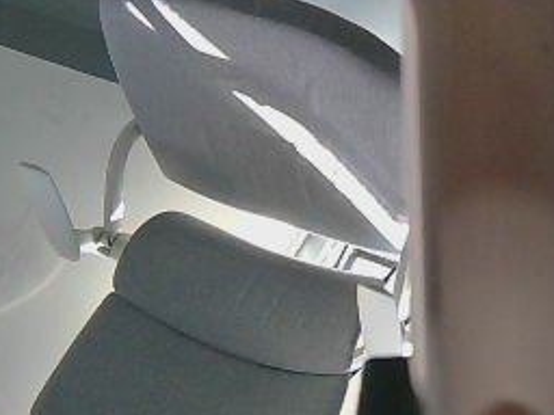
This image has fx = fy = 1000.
> Where along the depth axis is the point at x=139, y=362, counting from the camera?
[A] 1.46 metres
[B] 0.73 metres
A
> Where along the depth axis is the point at x=375, y=122, counting from the camera?
[A] 0.46 metres
[B] 1.23 metres
[C] 2.00 metres
[D] 0.76 metres
B
> Where along the depth axis is the point at x=83, y=340, counting from the camera?
[A] 1.49 metres
[B] 0.81 metres
A
> Where along the depth axis is the point at x=446, y=143, counting from the camera?
[A] 0.13 metres
[B] 0.04 metres
[C] 0.24 metres
[D] 0.07 metres
A
> Where along the depth axis is the point at x=479, y=279, counting from the camera?
[A] 0.14 metres
[B] 0.07 metres
A
> Where along the depth axis is the point at x=152, y=3, counting from the camera?
[A] 1.28 metres
[B] 3.59 metres
[C] 0.76 metres
[D] 2.14 metres
A
> How far does the camera sit from the point at x=548, y=171?
[A] 0.20 metres
[B] 0.13 metres
[C] 0.06 metres
[D] 0.09 metres
B
> Distance of the point at x=83, y=340 relative to the point at x=152, y=3?
[A] 0.51 metres
[B] 0.30 metres
A
